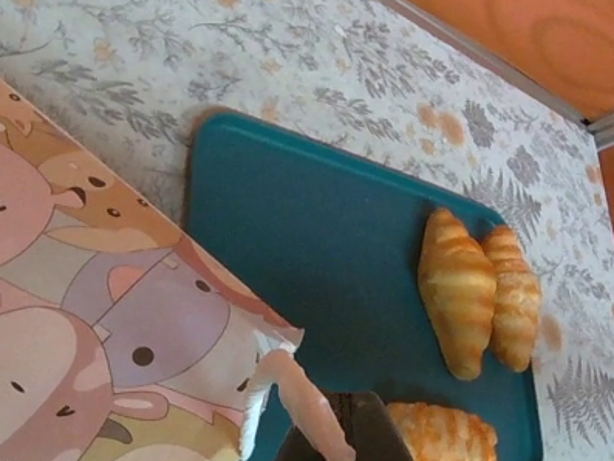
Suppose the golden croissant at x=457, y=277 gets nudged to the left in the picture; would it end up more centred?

yes

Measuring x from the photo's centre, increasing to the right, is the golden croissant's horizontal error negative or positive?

positive

